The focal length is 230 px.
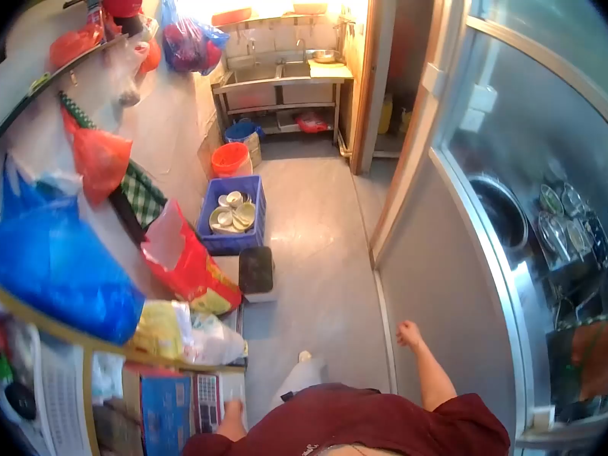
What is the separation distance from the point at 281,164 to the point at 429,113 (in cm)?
155.7

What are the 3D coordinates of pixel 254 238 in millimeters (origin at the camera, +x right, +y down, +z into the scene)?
(-308, 65, 1436)

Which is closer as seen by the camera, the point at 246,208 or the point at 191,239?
the point at 191,239

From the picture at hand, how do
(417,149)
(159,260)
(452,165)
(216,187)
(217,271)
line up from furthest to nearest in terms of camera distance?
(216,187) → (217,271) → (417,149) → (159,260) → (452,165)

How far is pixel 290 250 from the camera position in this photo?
5.528 ft

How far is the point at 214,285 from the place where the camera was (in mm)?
975

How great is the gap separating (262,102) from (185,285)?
72.34 inches

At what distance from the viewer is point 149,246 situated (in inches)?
27.87

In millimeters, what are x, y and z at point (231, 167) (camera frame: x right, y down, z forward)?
(-570, -473, 1738)

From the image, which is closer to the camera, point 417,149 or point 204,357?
point 204,357

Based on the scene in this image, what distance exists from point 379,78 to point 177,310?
1.61 m

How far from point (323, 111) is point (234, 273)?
5.512ft

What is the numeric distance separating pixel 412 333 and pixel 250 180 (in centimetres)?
170.4

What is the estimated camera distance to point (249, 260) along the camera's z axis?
1.43 metres

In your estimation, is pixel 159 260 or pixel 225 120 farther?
pixel 225 120

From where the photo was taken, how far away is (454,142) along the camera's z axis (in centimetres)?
76.9

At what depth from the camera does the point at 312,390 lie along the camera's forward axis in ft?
1.37

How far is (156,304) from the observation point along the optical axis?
1.801ft

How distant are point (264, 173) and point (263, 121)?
0.60 metres

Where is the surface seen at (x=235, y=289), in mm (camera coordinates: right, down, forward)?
(-377, 340, 1218)

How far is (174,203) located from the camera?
848 millimetres

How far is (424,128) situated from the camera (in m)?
0.70

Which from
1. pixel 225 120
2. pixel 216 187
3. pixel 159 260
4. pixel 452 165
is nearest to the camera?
pixel 452 165
